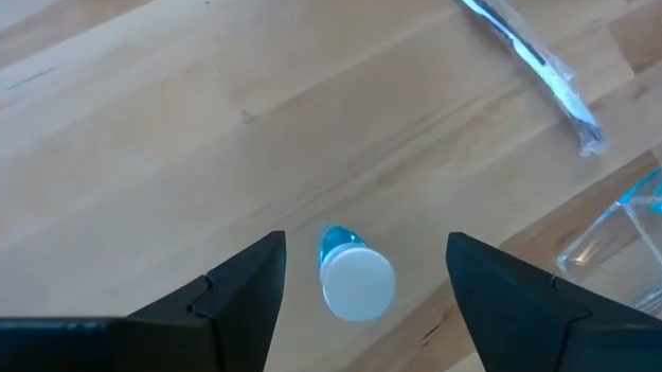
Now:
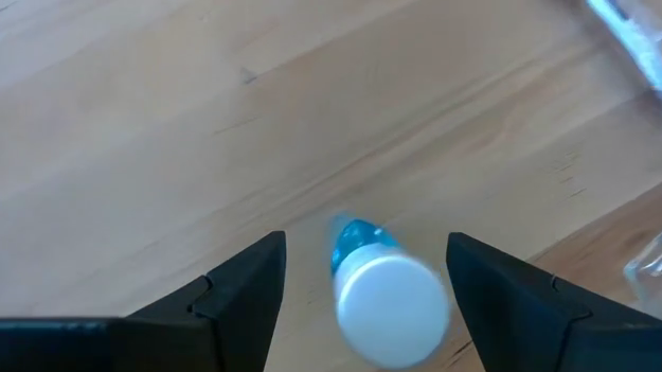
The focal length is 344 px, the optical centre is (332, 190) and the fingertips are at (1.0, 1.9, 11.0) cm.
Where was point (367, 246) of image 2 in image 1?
[342, 245]
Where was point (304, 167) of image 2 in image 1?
[298, 188]
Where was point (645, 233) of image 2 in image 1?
[574, 231]
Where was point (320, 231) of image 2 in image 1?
[314, 239]
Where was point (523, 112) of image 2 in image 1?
[470, 138]
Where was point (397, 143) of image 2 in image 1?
[372, 166]
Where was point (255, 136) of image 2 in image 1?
[256, 164]
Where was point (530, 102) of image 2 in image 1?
[474, 130]
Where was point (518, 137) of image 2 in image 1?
[467, 158]
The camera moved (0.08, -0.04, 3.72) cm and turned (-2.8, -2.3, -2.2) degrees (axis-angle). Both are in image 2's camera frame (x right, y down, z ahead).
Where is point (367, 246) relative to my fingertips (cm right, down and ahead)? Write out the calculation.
In image 1: (342, 245)
Lens distortion: small
Corrected for the turn = (342, 245) rotated by (2.8, 2.3, 2.2) degrees = (354, 229)
Parallax in y = 229 - 246 = -17 px
Pixels from centre = 229 - 190 = 39 px
Depth = (focal length * move down - pixels from centre * move ahead) / parallax = (344 * (-0.04) - 39 * 3.72) / (-17) = (-13.76 - 145.08) / (-17) = -158.84 / (-17) = 9.3 cm
Right of the camera = (x - centre x) * depth / focal length = (367 - 332) * 9.3 / 344 = 0.9 cm
Down from the camera = (y - centre y) * depth / focal length = (246 - 190) * 9.3 / 344 = 1.5 cm
From the fingertips = (right, down, depth) - fingertips = (0.9, 1.5, 9.3) - (1.0, 1.9, 11.0) = (-0.1, -0.4, -1.7) cm
Between the fingers? yes
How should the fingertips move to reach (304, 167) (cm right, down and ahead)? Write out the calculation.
In image 1: (298, 188)
Lens distortion: small
Corrected for the turn = (298, 188) rotated by (2.8, 2.3, 2.2) degrees = (312, 170)
Parallax in x = 312 - 304 = 8 px, too small to triangulate
Depth ≈ 15.8 cm
Right of the camera = (x - centre x) * depth / focal length = (304 - 332) * 15.8 / 344 = -1.3 cm
Down from the camera = (y - centre y) * depth / focal length = (167 - 190) * 15.8 / 344 = -1.1 cm
From the fingertips = (right, down, depth) - fingertips = (-1.3, -1.1, 15.8) - (1.0, 1.9, 11.0) = (-2.3, -3.0, 4.8) cm
Between the fingers? no
